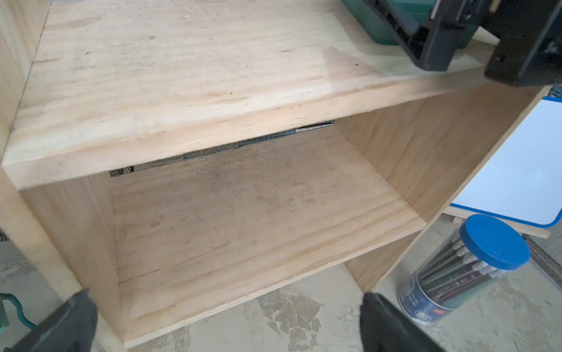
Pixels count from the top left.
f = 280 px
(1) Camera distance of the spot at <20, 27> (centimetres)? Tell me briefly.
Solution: From the lens, the spot at <20, 27> is about 12.6 centimetres away.
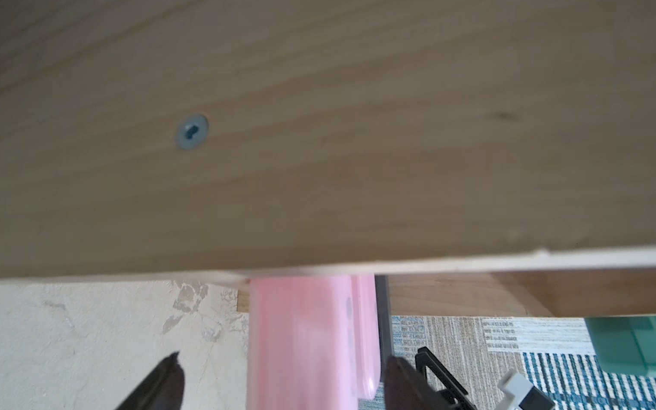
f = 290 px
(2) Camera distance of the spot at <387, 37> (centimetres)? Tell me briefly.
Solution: From the lens, the spot at <387, 37> is about 7.1 centimetres away.
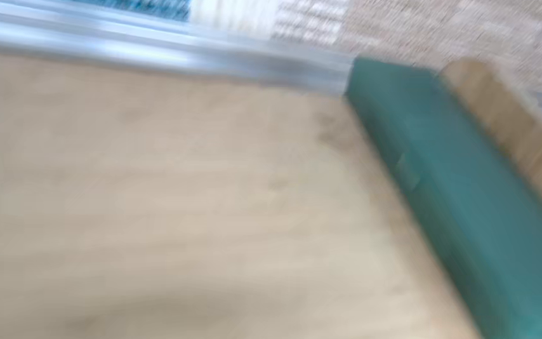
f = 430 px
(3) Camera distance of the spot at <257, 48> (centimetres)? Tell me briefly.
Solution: From the lens, the spot at <257, 48> is about 39.9 centimetres away.
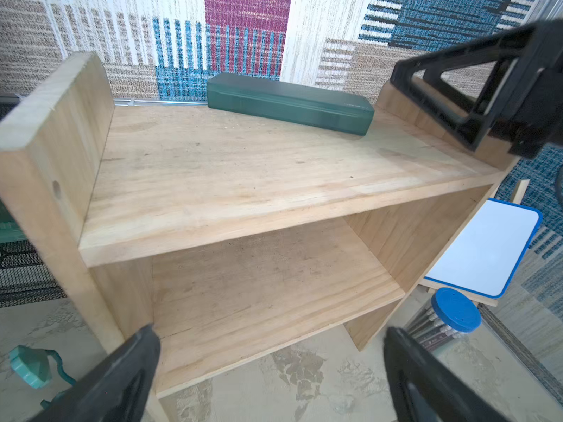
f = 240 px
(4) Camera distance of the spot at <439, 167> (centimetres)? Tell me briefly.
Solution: From the lens, the spot at <439, 167> is about 23.0 centimetres away.
